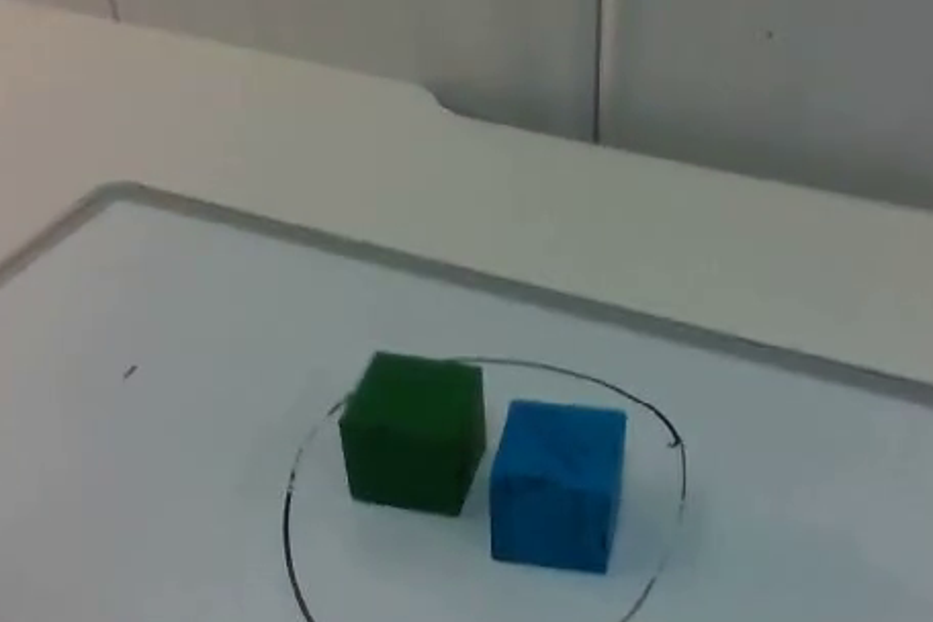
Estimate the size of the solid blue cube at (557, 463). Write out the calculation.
Physical span ~ 6.6 cm
Edge pixels: (546, 564), (564, 406)
Span in pixels = sqrt((564 - 546)**2 + (564 - 406)**2) = 159 px
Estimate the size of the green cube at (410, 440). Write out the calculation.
Physical span ~ 6.5 cm
Edge pixels: (402, 506), (422, 358)
Span in pixels = sqrt((422 - 402)**2 + (506 - 358)**2) = 149 px
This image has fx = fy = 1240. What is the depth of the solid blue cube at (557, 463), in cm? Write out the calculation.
Distance from the camera = focal length * physical span / span in pixels = 1240 * 6.6 / 159 = 51.5 cm
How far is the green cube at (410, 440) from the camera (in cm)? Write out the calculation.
Distance from the camera = focal length * physical span / span in pixels = 1240 * 6.5 / 149 = 54.1 cm
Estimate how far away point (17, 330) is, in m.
0.66
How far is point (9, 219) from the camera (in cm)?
73.9
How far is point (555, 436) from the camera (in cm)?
50.5
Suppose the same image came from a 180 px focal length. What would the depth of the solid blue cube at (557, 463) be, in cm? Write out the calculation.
Distance from the camera = focal length * physical span / span in pixels = 180 * 6.6 / 159 = 7.5 cm
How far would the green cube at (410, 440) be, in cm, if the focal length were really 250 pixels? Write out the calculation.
Distance from the camera = focal length * physical span / span in pixels = 250 * 6.5 / 149 = 10.9 cm
